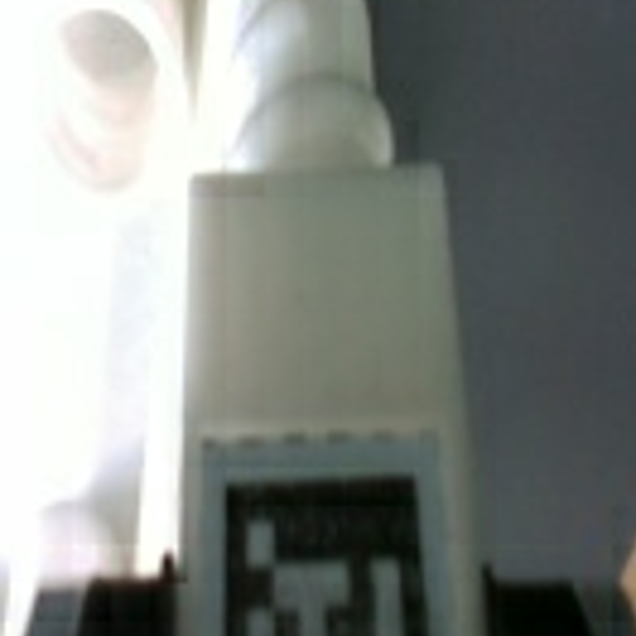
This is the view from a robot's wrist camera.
1. Can you tell if the surface at (508, 204) is more than 10 inches away from the camera?
No.
2. What's the straight distance from the surface at (142, 450) over to the surface at (570, 84)? (in inches) Leave out the unit.
5.2
3. Could you estimate how far the surface at (142, 450) is from the camera? (in inches) Leave out the unit.
8.8
